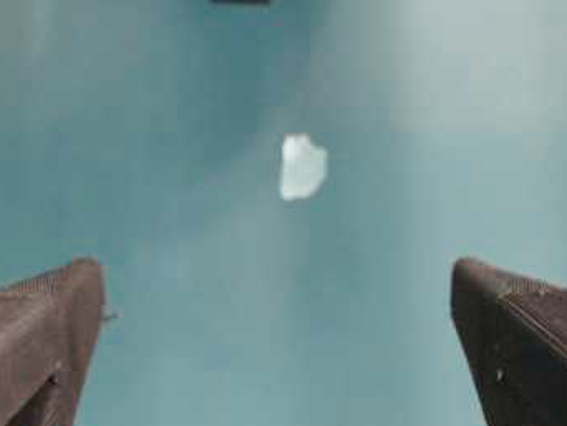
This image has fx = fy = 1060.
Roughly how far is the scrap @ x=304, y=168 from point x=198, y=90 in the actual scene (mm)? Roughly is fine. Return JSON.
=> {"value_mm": 38}
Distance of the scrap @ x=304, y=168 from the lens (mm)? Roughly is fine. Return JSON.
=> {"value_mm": 289}
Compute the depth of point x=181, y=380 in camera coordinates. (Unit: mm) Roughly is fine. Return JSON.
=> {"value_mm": 271}
